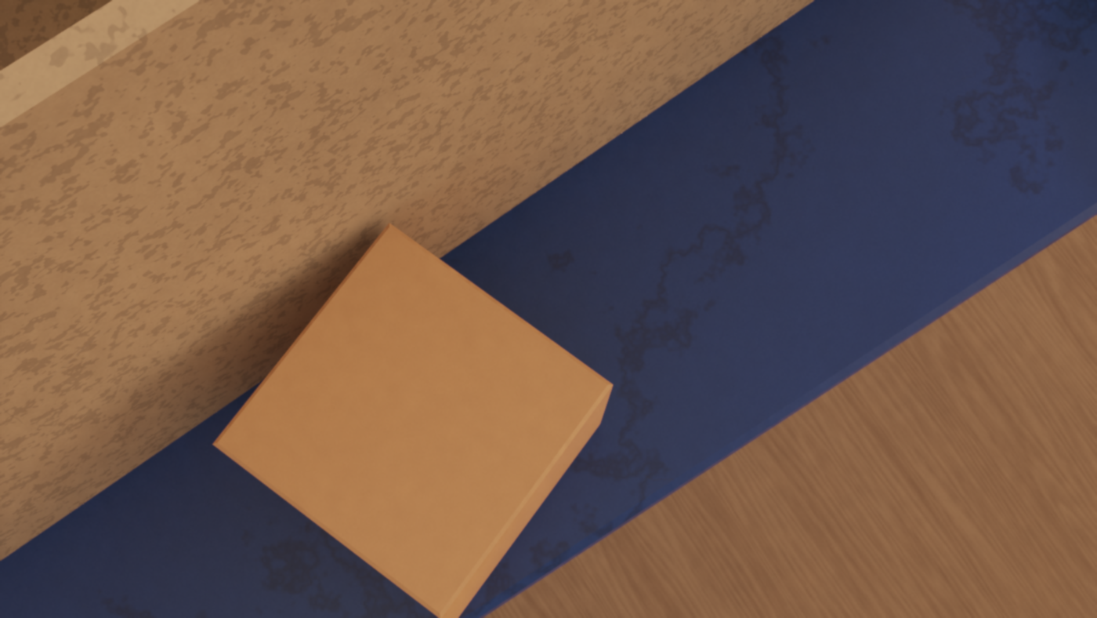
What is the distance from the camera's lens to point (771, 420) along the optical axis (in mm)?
328

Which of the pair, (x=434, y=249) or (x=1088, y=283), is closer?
(x=434, y=249)

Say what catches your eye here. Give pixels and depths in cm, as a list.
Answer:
- cube (418, 422): 26.8 cm

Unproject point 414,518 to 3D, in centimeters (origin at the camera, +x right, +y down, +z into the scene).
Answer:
(-2.7, 4.2, 26.4)

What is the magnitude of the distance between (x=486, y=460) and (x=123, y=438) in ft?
0.290

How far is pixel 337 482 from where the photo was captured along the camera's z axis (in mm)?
265

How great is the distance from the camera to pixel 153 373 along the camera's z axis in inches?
10.78

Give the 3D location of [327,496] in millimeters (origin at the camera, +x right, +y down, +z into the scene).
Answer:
(-44, 37, 265)

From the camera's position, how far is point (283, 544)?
0.319 metres

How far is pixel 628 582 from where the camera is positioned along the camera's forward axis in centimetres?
94.0

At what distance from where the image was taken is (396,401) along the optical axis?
269 mm

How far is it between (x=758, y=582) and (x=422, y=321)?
0.716 metres

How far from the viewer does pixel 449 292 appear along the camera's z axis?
0.274 metres

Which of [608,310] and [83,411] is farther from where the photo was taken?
[608,310]

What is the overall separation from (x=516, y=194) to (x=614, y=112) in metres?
0.032

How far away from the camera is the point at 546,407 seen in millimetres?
269

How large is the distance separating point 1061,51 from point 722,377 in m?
0.127
